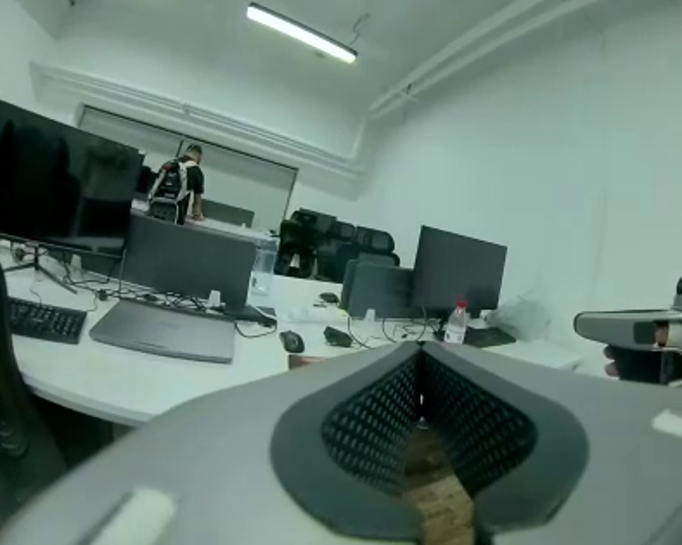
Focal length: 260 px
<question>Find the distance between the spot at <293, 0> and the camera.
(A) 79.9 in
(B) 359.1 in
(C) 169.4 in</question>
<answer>(A)</answer>
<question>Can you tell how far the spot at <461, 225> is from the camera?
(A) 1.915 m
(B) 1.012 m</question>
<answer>(A)</answer>
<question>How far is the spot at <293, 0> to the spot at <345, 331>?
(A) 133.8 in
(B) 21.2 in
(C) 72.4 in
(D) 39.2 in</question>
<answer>(A)</answer>
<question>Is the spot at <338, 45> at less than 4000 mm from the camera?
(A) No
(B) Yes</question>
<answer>(B)</answer>
